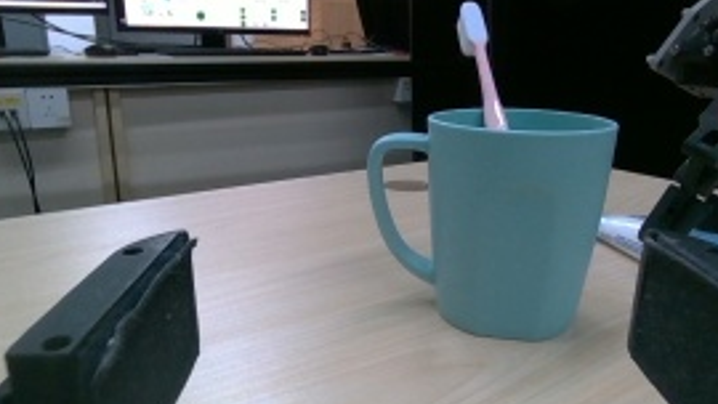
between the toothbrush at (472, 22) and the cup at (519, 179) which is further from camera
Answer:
the toothbrush
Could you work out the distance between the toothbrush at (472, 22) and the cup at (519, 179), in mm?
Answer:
128 mm
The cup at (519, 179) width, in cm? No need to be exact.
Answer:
11 cm
